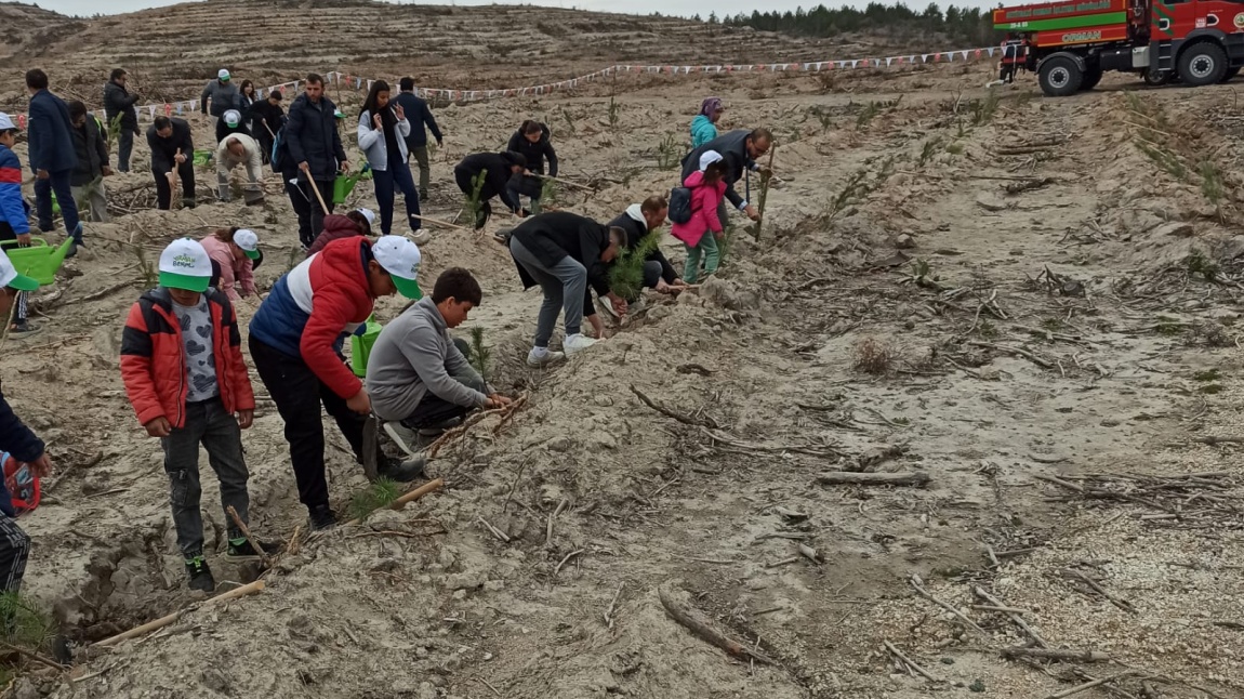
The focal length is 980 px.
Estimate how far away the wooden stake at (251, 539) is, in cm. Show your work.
Opposite edges: (227, 507), (269, 565)
Physical size ≈ 32.2 cm
Size in the image = sqrt((269 - 227)^2 + (565 - 507)^2) = 72 px
Distance from the camera = focal length * physical size / size in the image = 980 * 32.2 / 72 = 438.3 cm
